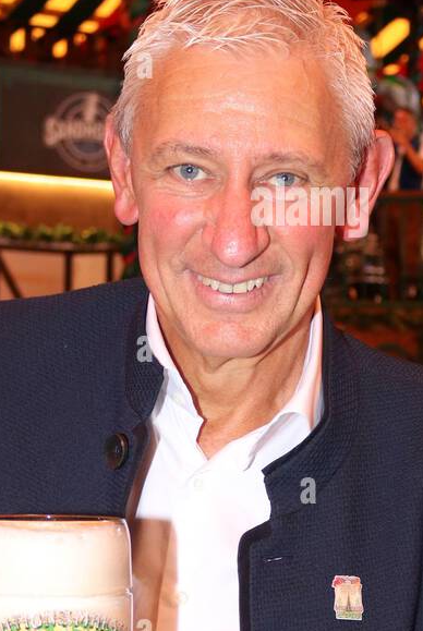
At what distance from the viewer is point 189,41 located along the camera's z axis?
121 centimetres

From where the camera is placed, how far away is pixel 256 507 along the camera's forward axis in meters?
1.30

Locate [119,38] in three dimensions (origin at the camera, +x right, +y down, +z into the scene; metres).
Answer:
(-0.86, -2.58, 14.82)

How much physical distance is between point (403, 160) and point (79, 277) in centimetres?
360

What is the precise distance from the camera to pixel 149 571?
4.17 feet

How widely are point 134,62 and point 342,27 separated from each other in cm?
17

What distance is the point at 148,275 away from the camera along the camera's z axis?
127 cm

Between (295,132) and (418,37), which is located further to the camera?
(418,37)

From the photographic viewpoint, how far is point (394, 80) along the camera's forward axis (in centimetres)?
900

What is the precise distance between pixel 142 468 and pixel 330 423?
0.16 metres

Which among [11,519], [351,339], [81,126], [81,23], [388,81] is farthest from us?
[81,23]

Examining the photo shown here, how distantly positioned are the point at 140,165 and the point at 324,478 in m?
0.29

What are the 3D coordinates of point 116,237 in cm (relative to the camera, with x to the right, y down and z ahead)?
(-81, -67, 1364)

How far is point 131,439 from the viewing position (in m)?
1.28

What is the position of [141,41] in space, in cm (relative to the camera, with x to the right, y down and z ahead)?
(-6, -22, 125)

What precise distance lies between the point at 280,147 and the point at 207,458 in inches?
11.1

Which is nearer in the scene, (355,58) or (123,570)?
(123,570)

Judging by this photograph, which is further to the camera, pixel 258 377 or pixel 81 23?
pixel 81 23

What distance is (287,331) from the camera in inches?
49.7

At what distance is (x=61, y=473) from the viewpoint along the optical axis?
4.23ft

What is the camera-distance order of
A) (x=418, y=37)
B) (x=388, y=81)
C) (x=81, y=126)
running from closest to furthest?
1. (x=388, y=81)
2. (x=418, y=37)
3. (x=81, y=126)

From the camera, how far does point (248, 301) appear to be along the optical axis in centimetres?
123

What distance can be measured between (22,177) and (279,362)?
12771 mm
